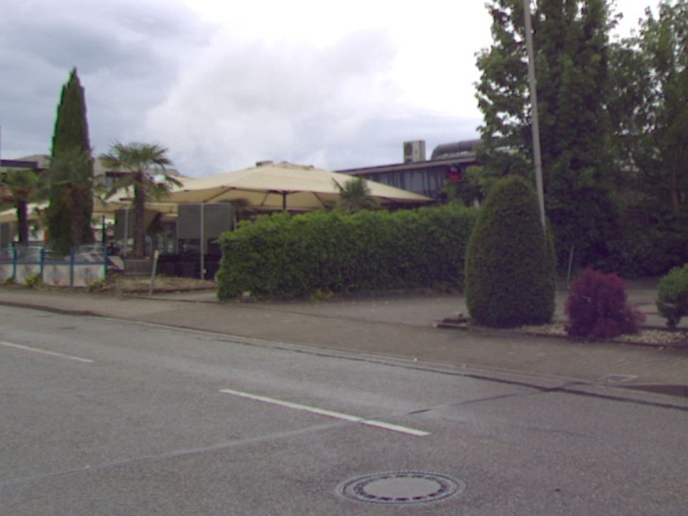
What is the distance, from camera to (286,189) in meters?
27.6

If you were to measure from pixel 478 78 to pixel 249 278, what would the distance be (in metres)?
12.2

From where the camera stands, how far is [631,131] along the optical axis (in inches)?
1218

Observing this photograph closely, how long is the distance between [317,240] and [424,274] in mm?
3705

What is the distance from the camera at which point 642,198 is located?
119 feet

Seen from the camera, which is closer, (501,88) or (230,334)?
(230,334)

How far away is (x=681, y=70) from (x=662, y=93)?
4055 millimetres

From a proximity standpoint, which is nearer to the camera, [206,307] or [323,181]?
[206,307]

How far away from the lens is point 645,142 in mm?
33803

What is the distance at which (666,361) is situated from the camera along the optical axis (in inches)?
423

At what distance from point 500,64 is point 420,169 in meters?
9.49

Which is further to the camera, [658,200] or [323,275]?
[658,200]

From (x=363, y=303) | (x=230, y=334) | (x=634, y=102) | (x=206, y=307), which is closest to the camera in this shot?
(x=230, y=334)

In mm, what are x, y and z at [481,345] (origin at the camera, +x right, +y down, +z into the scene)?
(2069, 1256, 13207)

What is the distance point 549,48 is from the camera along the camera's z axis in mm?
25969

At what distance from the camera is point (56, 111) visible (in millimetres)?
30303

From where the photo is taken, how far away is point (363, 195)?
27.7 metres

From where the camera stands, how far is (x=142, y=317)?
19626 mm

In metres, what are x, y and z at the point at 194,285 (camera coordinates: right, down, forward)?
(-3.90, 0.70, 24.86)

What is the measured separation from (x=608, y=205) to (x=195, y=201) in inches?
543

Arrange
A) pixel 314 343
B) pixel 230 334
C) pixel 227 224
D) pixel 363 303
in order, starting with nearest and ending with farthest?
1. pixel 314 343
2. pixel 230 334
3. pixel 363 303
4. pixel 227 224

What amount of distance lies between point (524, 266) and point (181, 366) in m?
5.09

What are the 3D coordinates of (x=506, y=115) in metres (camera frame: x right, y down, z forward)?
(4.90, -4.14, 26.26)
